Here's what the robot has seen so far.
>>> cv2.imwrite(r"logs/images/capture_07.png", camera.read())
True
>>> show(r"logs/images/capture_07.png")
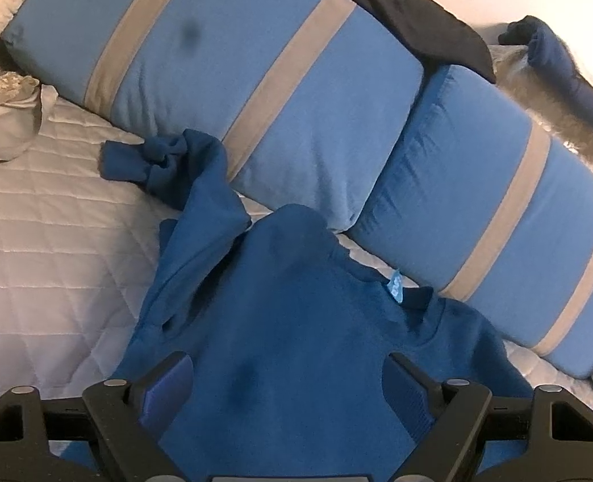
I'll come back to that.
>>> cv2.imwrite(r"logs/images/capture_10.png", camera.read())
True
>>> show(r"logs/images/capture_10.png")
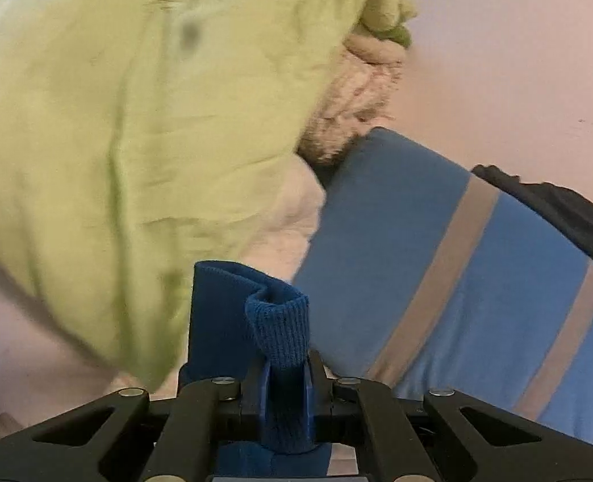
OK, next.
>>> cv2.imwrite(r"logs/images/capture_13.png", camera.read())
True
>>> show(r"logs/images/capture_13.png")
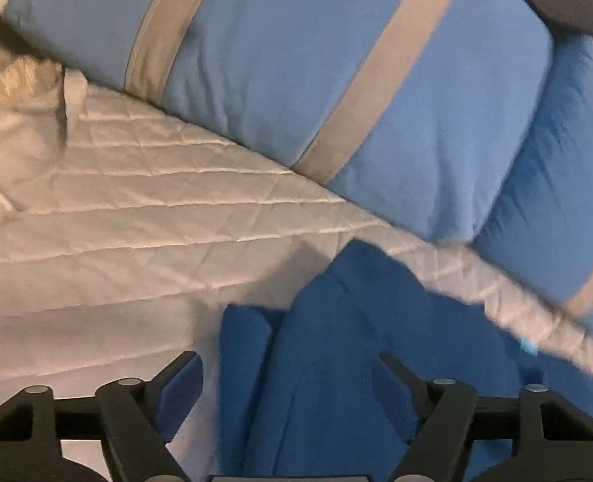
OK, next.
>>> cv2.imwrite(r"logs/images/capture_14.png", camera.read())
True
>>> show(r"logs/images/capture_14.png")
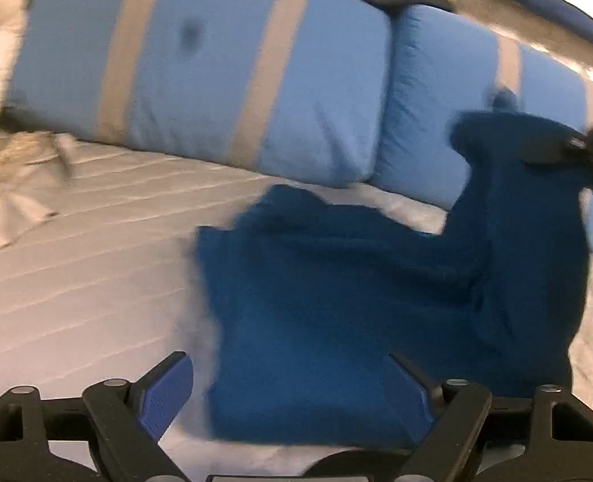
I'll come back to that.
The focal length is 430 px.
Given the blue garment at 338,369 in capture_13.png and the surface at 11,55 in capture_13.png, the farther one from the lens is the surface at 11,55 in capture_13.png.
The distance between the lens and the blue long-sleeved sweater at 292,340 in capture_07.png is 337 mm.
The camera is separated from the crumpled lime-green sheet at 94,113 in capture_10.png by 191 mm.
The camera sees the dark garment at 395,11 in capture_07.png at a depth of 552 mm.
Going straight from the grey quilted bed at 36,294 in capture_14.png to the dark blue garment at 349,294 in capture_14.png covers 279 mm.
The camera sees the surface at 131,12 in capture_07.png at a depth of 451 mm.
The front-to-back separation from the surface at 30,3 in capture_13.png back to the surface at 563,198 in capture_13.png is 117 mm.
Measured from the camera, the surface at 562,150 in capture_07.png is 588 mm away.
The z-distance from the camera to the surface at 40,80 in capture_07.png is 471 mm.
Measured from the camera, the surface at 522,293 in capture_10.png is 483 mm away.
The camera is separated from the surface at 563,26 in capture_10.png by 692 mm.
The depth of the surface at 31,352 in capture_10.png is 233 mm.
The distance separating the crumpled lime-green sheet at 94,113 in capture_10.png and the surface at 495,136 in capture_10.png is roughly 809 mm.
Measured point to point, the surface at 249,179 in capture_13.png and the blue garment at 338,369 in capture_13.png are 223 mm apart.
